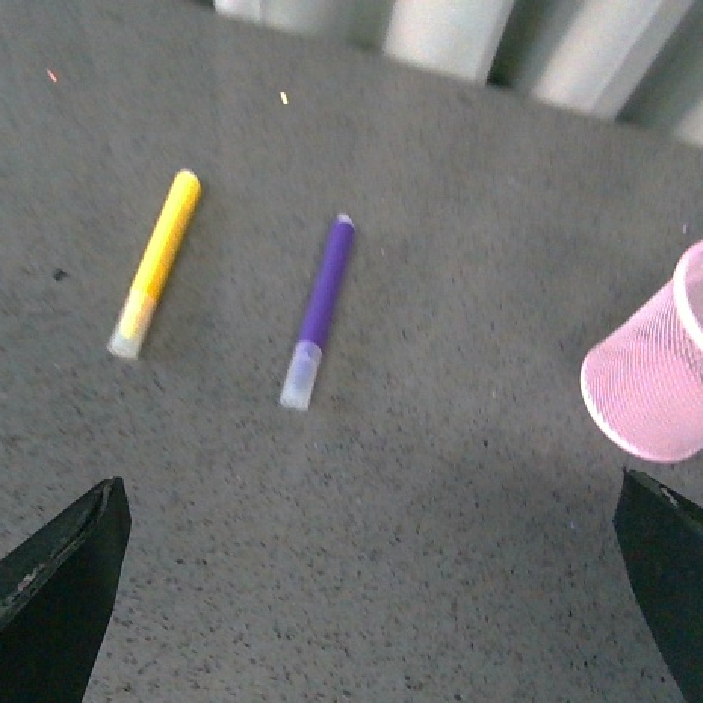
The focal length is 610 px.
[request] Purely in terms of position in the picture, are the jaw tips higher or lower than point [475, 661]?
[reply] higher
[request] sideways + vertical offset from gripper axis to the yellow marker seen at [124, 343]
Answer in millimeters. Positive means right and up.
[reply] (-109, -83)
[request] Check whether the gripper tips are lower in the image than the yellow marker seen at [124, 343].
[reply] yes
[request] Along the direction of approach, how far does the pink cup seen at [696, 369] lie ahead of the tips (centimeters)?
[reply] 15.5
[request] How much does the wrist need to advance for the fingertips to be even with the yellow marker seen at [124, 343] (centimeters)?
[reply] 21.6
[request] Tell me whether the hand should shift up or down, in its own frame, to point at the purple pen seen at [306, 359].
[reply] down
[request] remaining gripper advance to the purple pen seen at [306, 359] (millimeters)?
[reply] 217
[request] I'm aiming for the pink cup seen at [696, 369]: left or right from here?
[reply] right
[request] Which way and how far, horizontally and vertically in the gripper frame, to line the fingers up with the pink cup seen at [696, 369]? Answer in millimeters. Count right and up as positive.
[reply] (165, -64)
